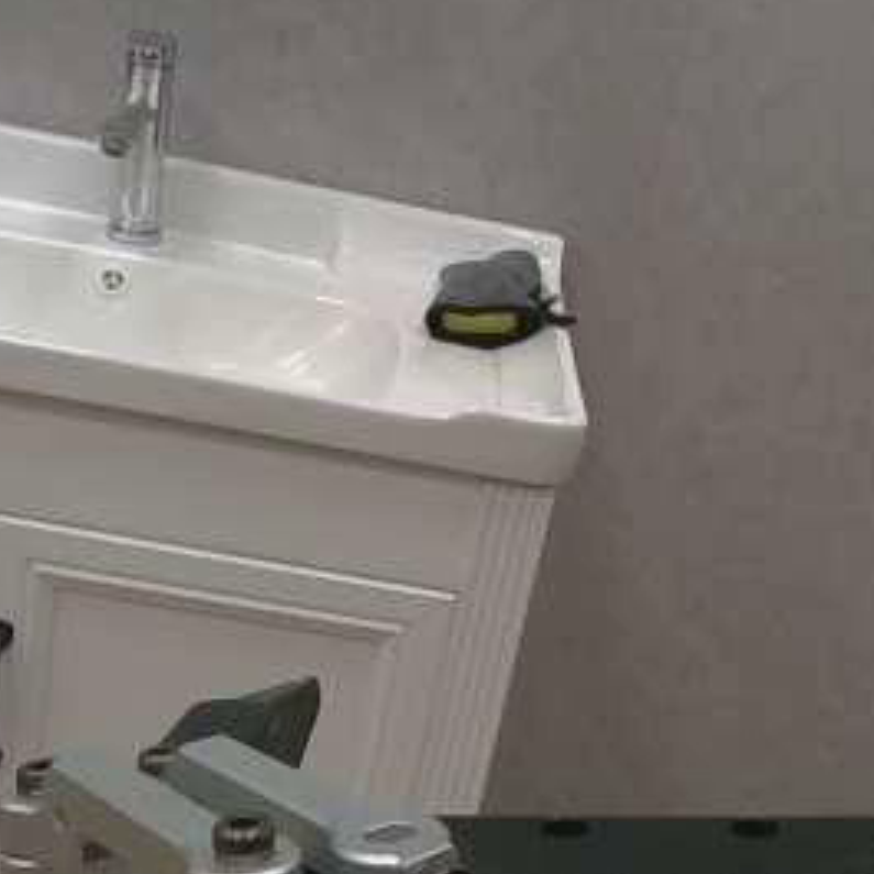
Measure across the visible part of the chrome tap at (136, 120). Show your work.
Real size ≈ 19.3 cm
Opposite edges: (124, 241), (146, 31)
Size in the image = √((146 − 124)² + (241 − 31)²) = 211 px
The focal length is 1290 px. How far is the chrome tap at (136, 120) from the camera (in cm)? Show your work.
Depth = focal length × real size ÷ size in the image = 1290 × 19.3 ÷ 211 = 118.0 cm
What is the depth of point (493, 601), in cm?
91.1
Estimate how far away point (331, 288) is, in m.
1.20
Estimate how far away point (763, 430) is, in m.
1.38
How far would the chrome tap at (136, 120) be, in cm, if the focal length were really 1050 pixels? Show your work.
Depth = focal length × real size ÷ size in the image = 1050 × 19.3 ÷ 211 = 96.0 cm
